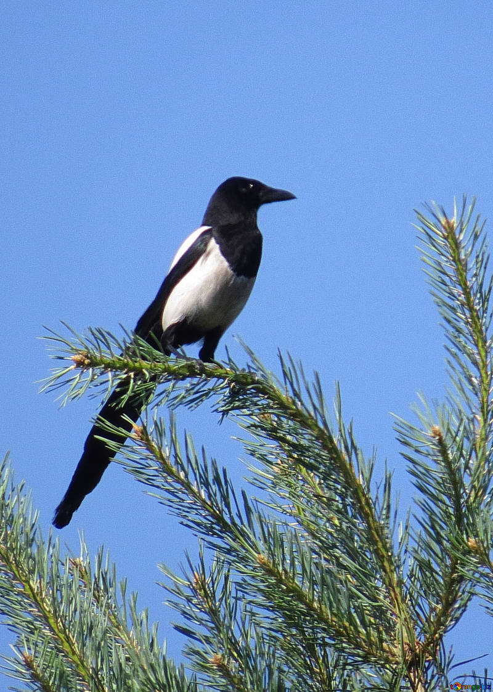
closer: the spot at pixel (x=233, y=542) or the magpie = the spot at pixel (x=233, y=542)
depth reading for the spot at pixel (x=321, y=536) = 0.69 m
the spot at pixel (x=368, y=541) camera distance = 0.68 m
